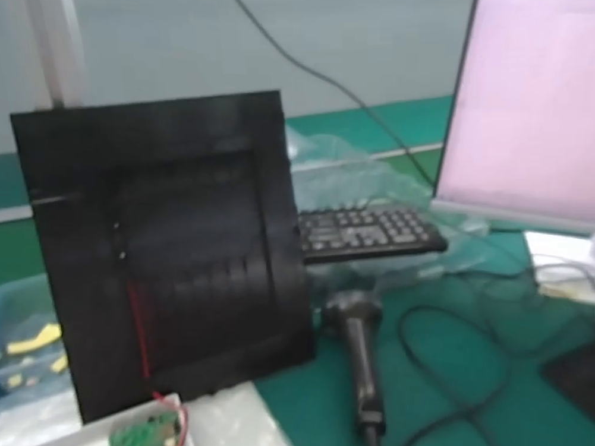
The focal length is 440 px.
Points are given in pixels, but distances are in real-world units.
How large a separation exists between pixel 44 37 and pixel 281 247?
290 mm

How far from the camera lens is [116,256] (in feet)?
1.284

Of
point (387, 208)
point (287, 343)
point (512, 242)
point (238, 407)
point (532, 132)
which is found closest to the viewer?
point (238, 407)

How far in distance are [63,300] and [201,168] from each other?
176mm

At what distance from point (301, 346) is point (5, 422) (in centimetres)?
31.4

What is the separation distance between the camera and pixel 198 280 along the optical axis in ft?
1.435

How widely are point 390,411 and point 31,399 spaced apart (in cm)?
37.7

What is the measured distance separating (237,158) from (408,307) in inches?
12.63

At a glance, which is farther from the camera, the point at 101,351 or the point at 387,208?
the point at 387,208

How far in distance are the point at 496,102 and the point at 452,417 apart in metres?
0.366

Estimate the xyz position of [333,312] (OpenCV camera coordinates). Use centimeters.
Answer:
(4.0, 10.2, 50.3)

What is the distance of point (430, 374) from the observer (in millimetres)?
500

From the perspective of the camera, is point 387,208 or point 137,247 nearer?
point 137,247

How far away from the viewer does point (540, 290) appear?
24.10 inches

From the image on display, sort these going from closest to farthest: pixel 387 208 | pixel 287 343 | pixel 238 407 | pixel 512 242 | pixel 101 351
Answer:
pixel 101 351 → pixel 238 407 → pixel 287 343 → pixel 387 208 → pixel 512 242

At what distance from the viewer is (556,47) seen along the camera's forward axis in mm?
506

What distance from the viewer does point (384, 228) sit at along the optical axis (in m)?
0.610

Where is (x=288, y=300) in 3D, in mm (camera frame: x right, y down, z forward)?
(-11, 86, 483)

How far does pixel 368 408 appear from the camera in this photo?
418 mm

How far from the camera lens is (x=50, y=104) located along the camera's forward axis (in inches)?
14.52

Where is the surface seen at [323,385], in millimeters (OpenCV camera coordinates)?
(28, 185, 500)

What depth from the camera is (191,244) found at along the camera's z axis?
427 millimetres

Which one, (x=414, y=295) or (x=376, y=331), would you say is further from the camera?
(x=414, y=295)
